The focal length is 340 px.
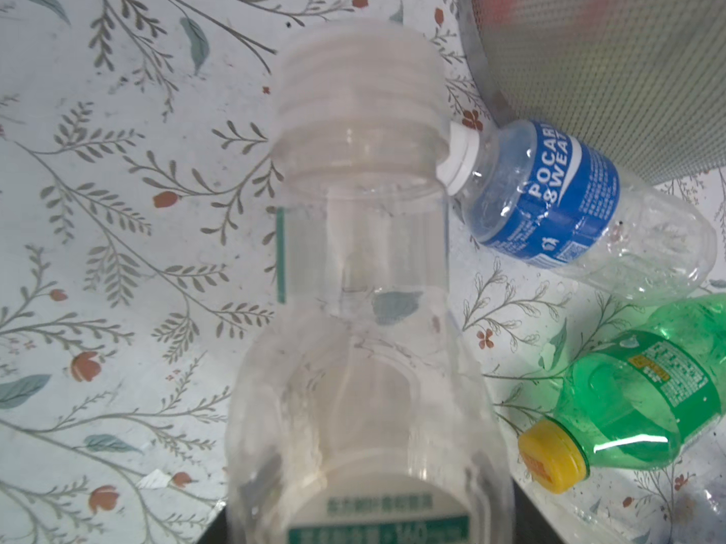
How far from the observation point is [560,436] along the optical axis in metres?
0.162

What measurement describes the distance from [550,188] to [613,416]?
0.113m

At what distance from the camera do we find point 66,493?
15.9cm

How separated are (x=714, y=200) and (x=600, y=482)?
0.214 m

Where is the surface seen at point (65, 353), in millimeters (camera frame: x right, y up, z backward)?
(-133, -34, -163)

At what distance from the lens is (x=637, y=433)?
15.6 cm

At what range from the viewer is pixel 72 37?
0.568ft

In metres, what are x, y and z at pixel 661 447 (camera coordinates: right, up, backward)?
(0.145, -0.080, -0.153)

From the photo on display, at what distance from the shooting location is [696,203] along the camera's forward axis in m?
0.238

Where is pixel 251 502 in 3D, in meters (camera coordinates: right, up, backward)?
(-0.024, -0.047, -0.075)

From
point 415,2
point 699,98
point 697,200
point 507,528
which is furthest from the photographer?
point 697,200

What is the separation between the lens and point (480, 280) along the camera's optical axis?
0.658 ft

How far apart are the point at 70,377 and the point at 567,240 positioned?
23.4cm

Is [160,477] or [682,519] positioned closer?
[160,477]

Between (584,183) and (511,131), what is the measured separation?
40 millimetres

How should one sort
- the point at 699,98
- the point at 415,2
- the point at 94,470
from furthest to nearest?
the point at 415,2
the point at 94,470
the point at 699,98

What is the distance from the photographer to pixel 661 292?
17.2 cm

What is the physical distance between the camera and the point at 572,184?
0.145m

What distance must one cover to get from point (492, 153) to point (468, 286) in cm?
7.3

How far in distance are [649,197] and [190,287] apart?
0.229 m

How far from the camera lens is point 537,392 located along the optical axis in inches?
8.01

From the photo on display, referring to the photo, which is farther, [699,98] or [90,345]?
[90,345]

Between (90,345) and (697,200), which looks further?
(697,200)
